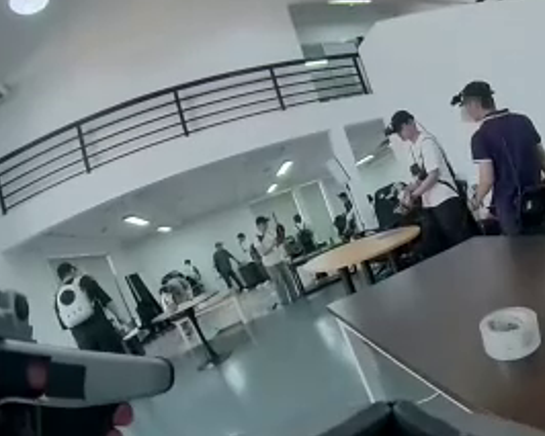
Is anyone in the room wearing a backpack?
Yes, someone on the left is.
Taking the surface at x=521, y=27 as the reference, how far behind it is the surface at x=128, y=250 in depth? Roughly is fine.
About 4.8 metres
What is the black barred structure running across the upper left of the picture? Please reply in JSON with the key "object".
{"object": "railing"}
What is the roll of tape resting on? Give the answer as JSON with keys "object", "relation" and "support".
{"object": "roll of tape", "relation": "on", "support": "dark table"}
